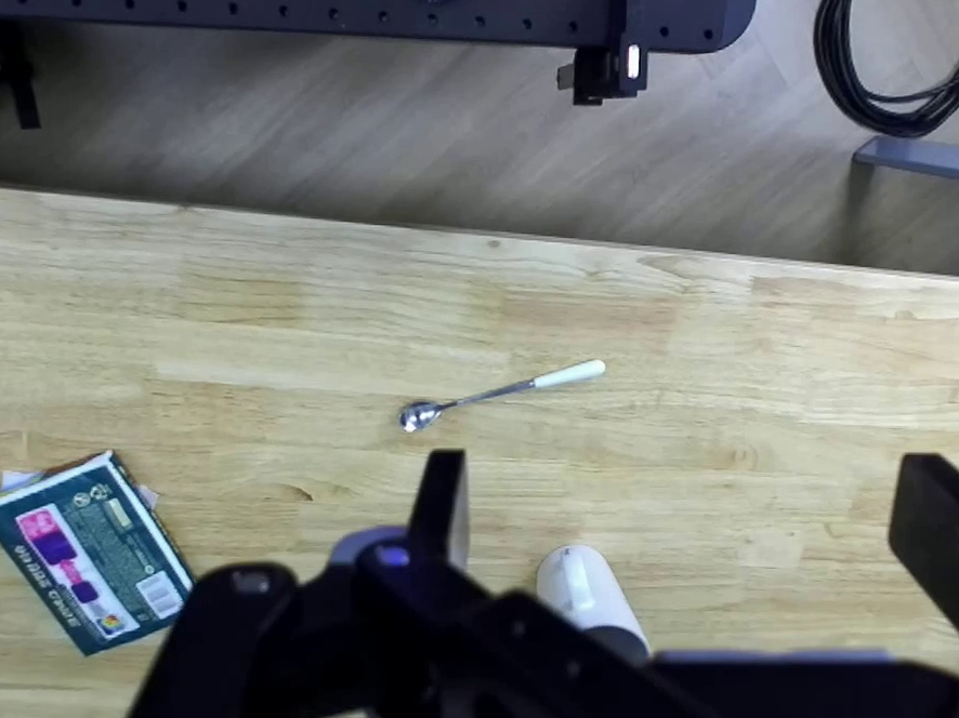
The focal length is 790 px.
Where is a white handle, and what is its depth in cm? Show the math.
Position in the image: (582, 371)
Edges: (532, 384), (605, 365)
Size in the image = sqrt((605 - 532)^2 + (384 - 365)^2) = 75 px
Actual size: about 6.3 cm
Depth = focal length * actual size / size in the image = 790 * 6.3 / 75 = 66.4 cm
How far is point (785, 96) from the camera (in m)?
1.320
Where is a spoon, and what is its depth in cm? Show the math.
Position in the image: (419, 412)
Edges: (398, 421), (600, 360)
Size in the image = sqrt((600 - 398)^2 + (421 - 360)^2) = 211 px
Actual size: about 17.6 cm
Depth = focal length * actual size / size in the image = 790 * 17.6 / 211 = 65.9 cm
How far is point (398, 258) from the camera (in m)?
0.622
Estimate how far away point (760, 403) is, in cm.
70.3
